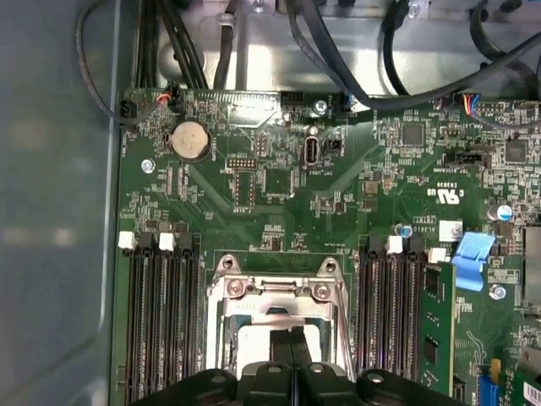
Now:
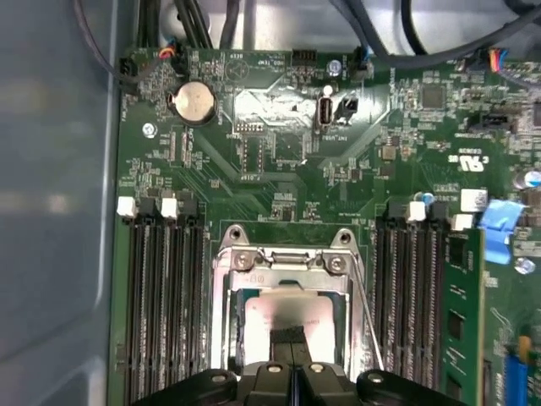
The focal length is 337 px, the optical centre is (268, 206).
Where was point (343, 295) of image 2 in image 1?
[328, 321]
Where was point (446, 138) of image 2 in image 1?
[425, 173]
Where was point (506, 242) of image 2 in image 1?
[480, 270]
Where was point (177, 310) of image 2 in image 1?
[174, 334]
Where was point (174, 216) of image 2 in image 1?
[171, 249]
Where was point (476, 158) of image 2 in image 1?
[452, 191]
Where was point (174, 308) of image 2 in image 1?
[171, 332]
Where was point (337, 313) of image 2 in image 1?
[323, 337]
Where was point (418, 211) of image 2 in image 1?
[396, 244]
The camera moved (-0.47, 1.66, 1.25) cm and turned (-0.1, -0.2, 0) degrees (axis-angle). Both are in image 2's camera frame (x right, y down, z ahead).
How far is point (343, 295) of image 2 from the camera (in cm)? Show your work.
Match in image 1: (328, 321)
Lens distortion: small
Without the rotation = (328, 321) rotated by (0.1, 0.2, 0) degrees = (329, 320)
Shift in y = 320 - 295 = 25 px
Pixels from centre = 320 - 206 = 114 px
Depth = (focal length · move down - pixels from centre · move ahead) / shift = (337 · 1.66 - 114 · 1.25) / 25 = (559.42 - 142.5) / 25 = 416.92 / 25 = 16.7 cm
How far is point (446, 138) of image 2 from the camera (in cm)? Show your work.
Match in image 1: (425, 173)
Lens distortion: small
Without the rotation = (425, 173) rotated by (0.1, 0.2, 0) degrees = (426, 172)
Shift in y = 172 - 138 = 34 px
Pixels from centre = 172 - 206 = -34 px
Depth = (focal length · move down - pixels from centre · move ahead) / shift = (337 · 1.66 - (-34) · 1.25) / 34 = (559.42 - (-42.5)) / 34 = 601.92 / 34 = 17.7 cm
